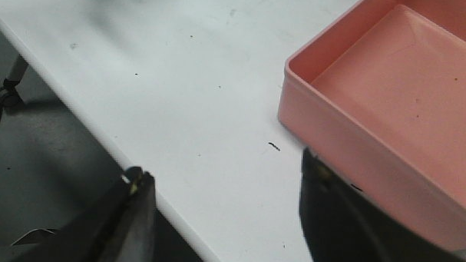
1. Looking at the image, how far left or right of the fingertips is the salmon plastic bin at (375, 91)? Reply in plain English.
I'd say 19.7 cm to the right.
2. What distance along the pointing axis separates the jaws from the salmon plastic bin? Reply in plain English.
About 36.2 cm along the axis.
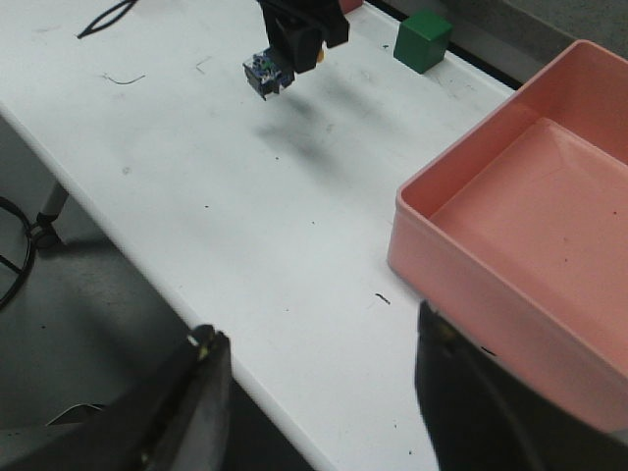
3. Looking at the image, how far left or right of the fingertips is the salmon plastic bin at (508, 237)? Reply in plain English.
I'd say 19.1 cm to the right.
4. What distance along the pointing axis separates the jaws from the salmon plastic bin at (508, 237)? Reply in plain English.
About 35.1 cm along the axis.
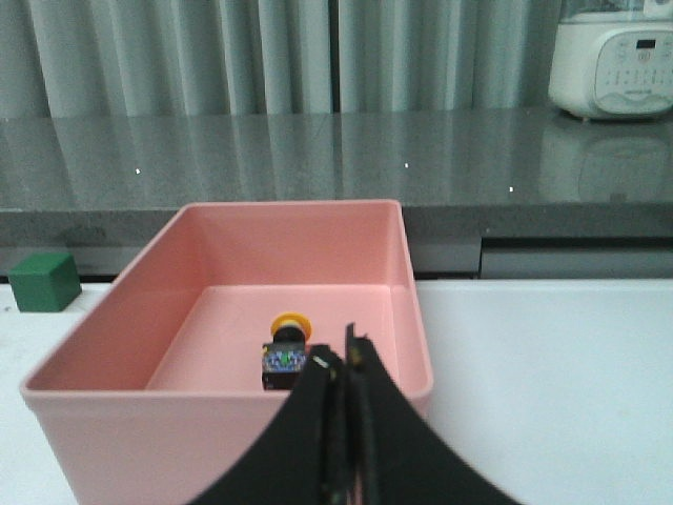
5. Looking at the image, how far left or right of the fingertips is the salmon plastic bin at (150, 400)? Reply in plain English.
I'd say 10.7 cm to the left.
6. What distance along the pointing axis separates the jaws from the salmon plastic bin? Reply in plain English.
About 14.6 cm along the axis.
